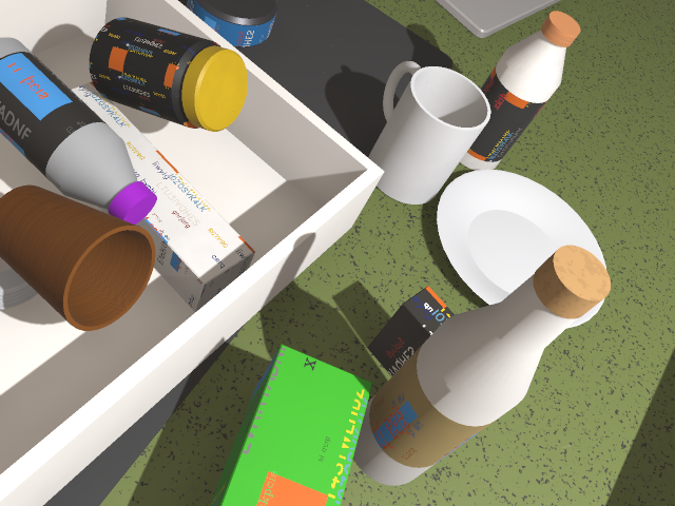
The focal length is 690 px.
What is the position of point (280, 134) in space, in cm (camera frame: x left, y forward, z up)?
(4.7, 56.8, 9.7)

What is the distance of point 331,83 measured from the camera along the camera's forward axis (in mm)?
691

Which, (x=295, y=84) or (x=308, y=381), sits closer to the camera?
(x=308, y=381)

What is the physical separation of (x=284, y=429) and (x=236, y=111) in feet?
0.769

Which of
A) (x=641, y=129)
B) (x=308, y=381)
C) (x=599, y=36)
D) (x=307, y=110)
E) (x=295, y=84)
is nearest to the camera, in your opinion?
(x=308, y=381)

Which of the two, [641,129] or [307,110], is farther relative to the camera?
[641,129]

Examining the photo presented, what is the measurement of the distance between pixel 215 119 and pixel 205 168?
0.304 ft

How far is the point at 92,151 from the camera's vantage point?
1.435 feet

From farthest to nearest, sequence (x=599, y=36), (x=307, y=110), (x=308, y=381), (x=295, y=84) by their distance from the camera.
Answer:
1. (x=599, y=36)
2. (x=295, y=84)
3. (x=307, y=110)
4. (x=308, y=381)

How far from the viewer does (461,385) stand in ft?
1.203

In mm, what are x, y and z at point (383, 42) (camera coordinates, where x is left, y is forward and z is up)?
(-50, 758, 230)

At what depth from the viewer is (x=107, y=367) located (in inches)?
17.81

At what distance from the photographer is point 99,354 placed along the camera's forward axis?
456 millimetres

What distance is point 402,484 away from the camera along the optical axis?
47.9 centimetres

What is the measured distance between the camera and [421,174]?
600mm

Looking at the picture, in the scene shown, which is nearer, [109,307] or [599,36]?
[109,307]

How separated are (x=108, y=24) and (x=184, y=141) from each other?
11.5 centimetres

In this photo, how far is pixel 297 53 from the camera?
0.700 m

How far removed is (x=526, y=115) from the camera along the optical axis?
63.3 cm

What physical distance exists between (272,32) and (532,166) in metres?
0.302

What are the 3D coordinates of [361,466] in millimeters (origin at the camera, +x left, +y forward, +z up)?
(-16, 475, -146)

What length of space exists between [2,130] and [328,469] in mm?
299

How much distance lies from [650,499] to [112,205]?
0.459 meters
